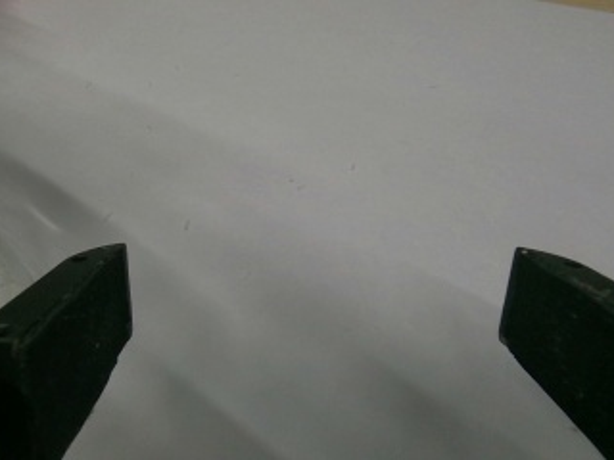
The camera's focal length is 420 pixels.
Q1. distance from camera to the spot at (400, 156)?
1) 38.1 cm
2) 19.0 cm
A1. 2

Q2. Estimate how far the spot at (139, 27) lies from the spot at (355, 253) in the physical scene.
1) 24.4 cm
2) 53.5 cm
A2. 1

Q3. Tell me how far into the scene the spot at (553, 117) sits, measured from the camera.
1) 87.2 cm
2) 42.9 cm
3) 21.1 cm
A3. 3

Q4. Distance to the spot at (139, 27) exceeds distance to the spot at (469, 269) by how much?
1) 8.4 cm
2) 13.7 cm
A4. 2

Q5. Tell me which of the spot at (355, 253) and the spot at (154, 439) sits nearer to the lens.
1) the spot at (355, 253)
2) the spot at (154, 439)
A5. 2

Q6. distance camera the spot at (522, 131)
1) 85.2 cm
2) 20.3 cm
3) 174.4 cm
4) 41.6 cm
A6. 2

